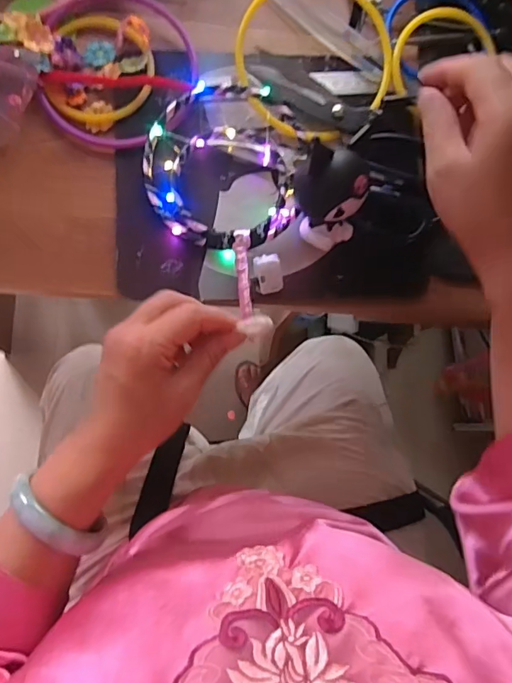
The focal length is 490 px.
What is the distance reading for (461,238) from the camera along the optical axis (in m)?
0.299

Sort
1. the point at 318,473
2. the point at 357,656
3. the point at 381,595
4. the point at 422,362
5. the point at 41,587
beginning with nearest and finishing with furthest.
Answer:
the point at 357,656 → the point at 381,595 → the point at 41,587 → the point at 318,473 → the point at 422,362

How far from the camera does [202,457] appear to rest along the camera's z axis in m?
0.575

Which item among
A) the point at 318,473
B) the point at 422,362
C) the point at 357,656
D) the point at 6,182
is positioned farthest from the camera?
the point at 422,362

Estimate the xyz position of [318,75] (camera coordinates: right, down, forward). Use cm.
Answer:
(5.2, -22.2, 42.3)

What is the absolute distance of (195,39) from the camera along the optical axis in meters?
0.426

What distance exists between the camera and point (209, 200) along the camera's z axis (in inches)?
15.38

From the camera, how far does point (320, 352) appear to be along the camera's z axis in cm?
66.2

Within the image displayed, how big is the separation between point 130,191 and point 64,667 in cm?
31.0

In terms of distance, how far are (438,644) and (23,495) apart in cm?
24.2

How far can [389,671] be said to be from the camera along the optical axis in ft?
0.733

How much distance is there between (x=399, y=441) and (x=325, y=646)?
836 mm

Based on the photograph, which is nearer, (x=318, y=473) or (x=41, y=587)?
(x=41, y=587)

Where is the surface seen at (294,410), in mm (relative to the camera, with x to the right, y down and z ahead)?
(48, 87, 625)

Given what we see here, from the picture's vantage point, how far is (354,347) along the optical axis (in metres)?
0.661

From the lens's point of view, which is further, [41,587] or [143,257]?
[143,257]

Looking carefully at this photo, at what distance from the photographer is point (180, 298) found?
0.311 m

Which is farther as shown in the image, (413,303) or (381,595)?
(413,303)

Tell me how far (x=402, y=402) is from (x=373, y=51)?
72.9cm

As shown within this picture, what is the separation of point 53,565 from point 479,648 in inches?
9.34

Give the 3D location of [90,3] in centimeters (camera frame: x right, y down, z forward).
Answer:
(-13.2, -26.9, 38.9)

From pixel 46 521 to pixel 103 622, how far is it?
0.219ft

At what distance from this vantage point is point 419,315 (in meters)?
0.430
